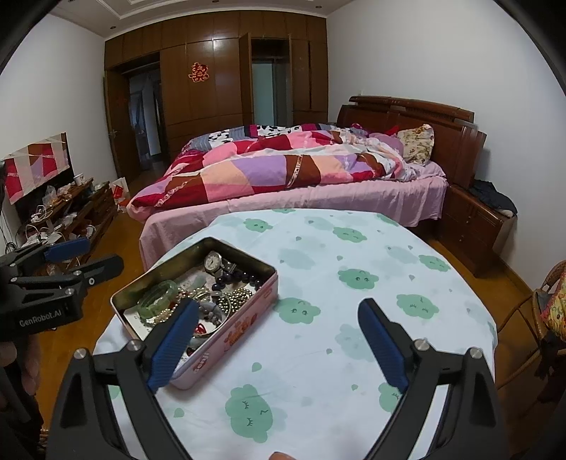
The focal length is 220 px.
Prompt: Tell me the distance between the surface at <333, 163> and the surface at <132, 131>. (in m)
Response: Estimated: 3.81 metres.

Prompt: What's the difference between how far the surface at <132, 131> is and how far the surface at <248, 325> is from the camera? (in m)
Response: 2.69 metres behind.

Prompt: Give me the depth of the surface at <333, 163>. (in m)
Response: 1.11 metres from the camera.

